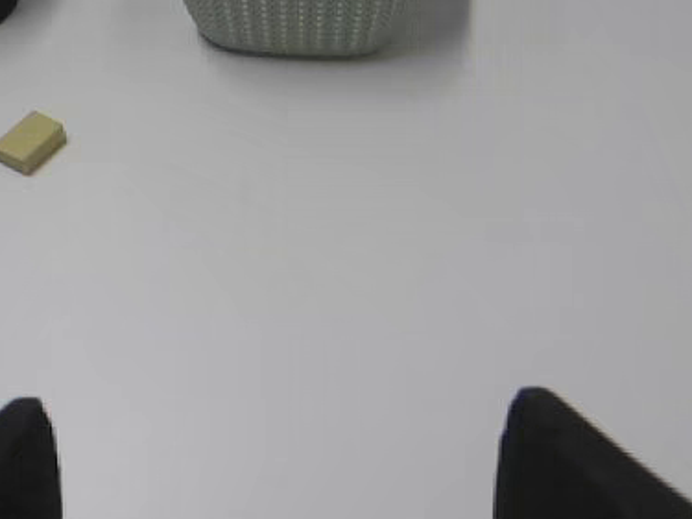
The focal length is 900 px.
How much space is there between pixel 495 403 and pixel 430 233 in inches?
3.77

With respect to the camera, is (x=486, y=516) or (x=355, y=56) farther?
(x=355, y=56)

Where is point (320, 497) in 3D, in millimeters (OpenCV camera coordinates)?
(-10, 94, 357)

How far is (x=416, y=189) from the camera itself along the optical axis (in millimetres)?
462

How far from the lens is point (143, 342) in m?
0.40

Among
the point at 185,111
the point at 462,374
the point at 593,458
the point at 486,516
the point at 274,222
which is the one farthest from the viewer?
the point at 185,111

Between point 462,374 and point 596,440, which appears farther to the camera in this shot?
point 462,374

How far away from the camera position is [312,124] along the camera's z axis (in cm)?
48.9

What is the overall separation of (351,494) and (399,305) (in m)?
0.10

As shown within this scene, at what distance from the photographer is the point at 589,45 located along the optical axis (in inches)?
21.09

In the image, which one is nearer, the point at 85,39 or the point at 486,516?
the point at 486,516

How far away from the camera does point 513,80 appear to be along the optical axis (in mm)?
516

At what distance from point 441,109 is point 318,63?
0.08 metres

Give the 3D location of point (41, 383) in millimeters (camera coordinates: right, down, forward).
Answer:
(-131, 53, 384)

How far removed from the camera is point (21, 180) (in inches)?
17.95

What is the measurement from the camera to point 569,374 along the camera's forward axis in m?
0.40

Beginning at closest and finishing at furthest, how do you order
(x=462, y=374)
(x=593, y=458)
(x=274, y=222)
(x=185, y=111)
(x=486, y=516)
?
1. (x=593, y=458)
2. (x=486, y=516)
3. (x=462, y=374)
4. (x=274, y=222)
5. (x=185, y=111)

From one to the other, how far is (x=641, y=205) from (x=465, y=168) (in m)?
0.09

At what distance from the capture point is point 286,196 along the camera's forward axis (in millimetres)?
456

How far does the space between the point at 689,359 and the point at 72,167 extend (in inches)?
12.19

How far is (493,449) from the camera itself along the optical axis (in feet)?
1.23

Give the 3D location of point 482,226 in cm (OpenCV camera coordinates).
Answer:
(6.7, -1.6, 44.8)

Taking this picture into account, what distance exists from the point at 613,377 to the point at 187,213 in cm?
21.3
